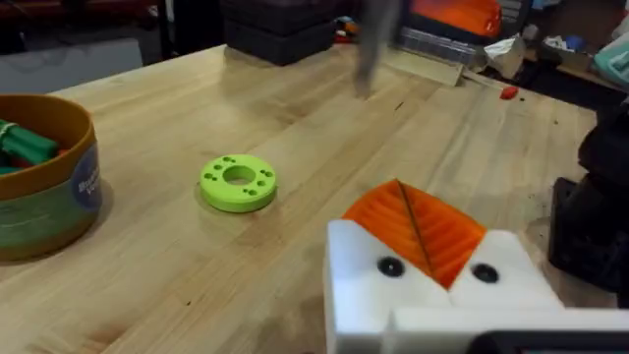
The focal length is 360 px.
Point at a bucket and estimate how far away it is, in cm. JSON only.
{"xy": [51, 201], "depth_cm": 28.9}
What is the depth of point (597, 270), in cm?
38.5
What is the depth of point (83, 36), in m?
1.384
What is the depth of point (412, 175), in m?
0.505
